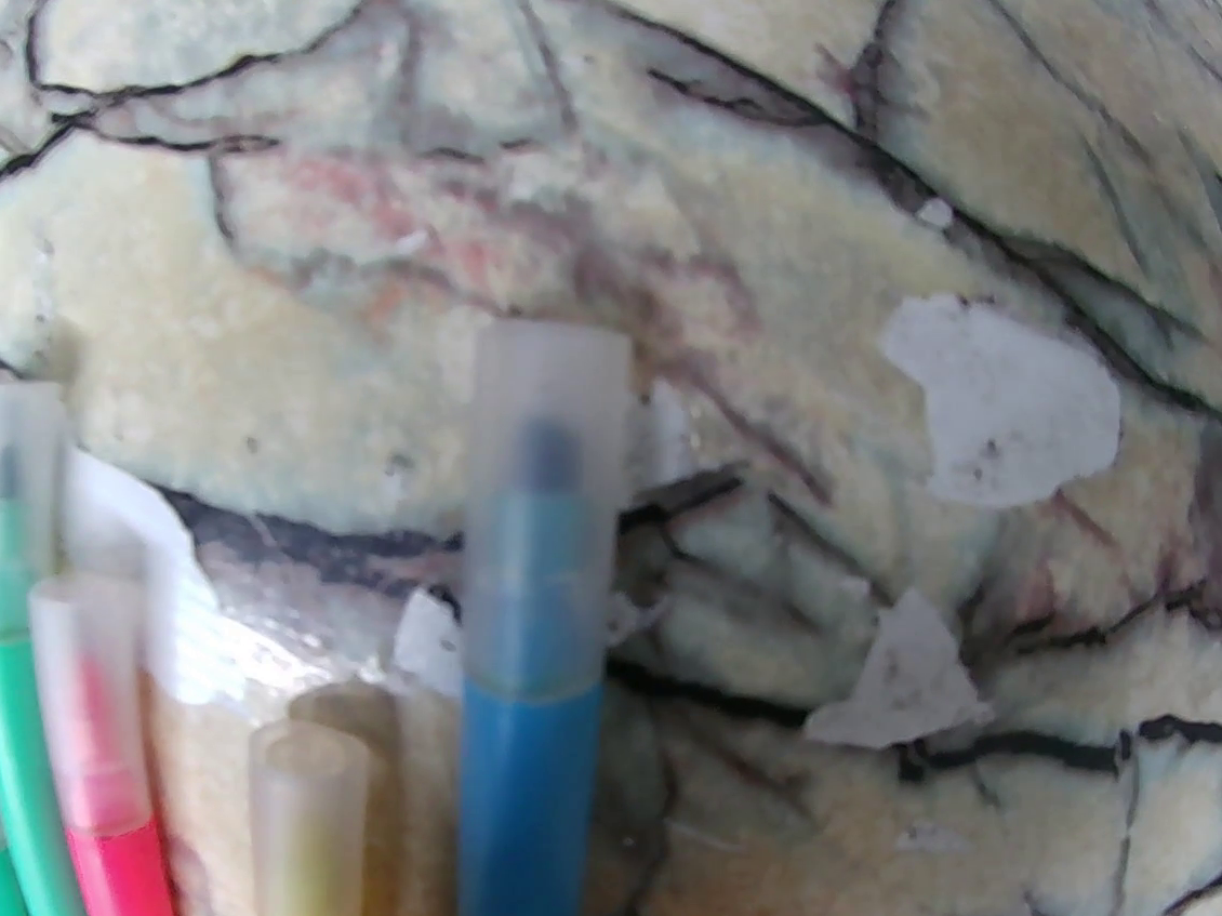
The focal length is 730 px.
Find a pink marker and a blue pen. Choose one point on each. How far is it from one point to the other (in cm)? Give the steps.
Pink marker: pixel (84, 616), depth ≈ 8.1 cm
Blue pen: pixel (550, 401), depth ≈ 6.6 cm
Gap across the image ≈ 6.6 cm
Depth gap = 8.1 - 6.6 = 1.5 cm
Straight-line distance = √(gap across the image² + depth gap²) = √(6.6² + 1.5²) = 6.8 cm
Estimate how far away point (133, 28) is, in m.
0.070
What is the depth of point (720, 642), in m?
0.080
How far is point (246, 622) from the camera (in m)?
0.086
